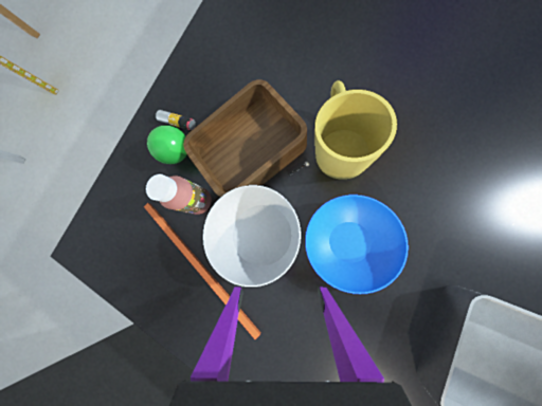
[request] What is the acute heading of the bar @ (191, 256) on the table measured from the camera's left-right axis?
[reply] 44°
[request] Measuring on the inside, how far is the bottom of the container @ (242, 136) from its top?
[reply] 0.03 meters
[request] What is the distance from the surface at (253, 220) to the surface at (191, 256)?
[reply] 0.11 meters
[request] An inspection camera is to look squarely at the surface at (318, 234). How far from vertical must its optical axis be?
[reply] 39°
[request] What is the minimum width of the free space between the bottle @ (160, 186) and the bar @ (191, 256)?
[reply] 0.04 meters
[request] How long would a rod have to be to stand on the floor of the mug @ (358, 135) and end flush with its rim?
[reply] 0.08 meters
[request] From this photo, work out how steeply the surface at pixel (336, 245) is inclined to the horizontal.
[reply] 1°
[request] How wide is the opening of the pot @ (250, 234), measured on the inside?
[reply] 0.11 meters
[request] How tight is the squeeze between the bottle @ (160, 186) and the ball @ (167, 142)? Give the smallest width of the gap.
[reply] 0.04 meters
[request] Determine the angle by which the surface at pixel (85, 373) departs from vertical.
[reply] 0°
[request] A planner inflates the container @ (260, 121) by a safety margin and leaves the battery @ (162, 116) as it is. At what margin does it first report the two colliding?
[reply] 0.03 meters
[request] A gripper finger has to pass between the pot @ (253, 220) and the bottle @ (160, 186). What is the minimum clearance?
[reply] 0.04 meters
